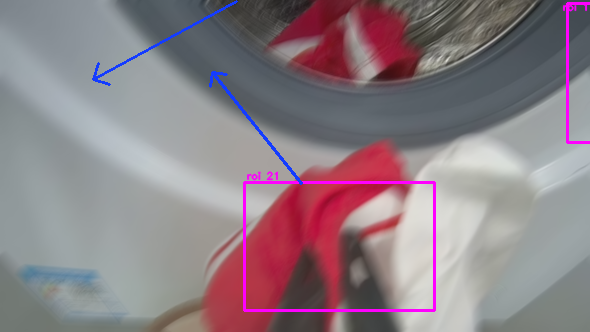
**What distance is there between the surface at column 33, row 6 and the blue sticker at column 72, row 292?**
The straight-line distance between the surface at column 33, row 6 and the blue sticker at column 72, row 292 is 0.282 meters.

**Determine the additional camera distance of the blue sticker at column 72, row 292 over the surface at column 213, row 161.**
The depth of the blue sticker at column 72, row 292 exceeds that of the surface at column 213, row 161 by 0.103 meters.

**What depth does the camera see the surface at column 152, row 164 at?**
The surface at column 152, row 164 has a depth from the camera of 0.238 meters.

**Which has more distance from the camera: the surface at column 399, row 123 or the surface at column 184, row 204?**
As for the surface at column 184, row 204 and the surface at column 399, row 123, the farther away is the surface at column 184, row 204.

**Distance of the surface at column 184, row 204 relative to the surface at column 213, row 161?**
Going straight from the surface at column 213, row 161 to the surface at column 184, row 204 covers 0.038 meters.

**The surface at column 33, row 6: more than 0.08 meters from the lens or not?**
Yes.

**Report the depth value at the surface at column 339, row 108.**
The estimated depth of the surface at column 339, row 108 from the camera is 0.233 meters.

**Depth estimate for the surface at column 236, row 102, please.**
The estimated depth of the surface at column 236, row 102 from the camera is 0.210 meters.

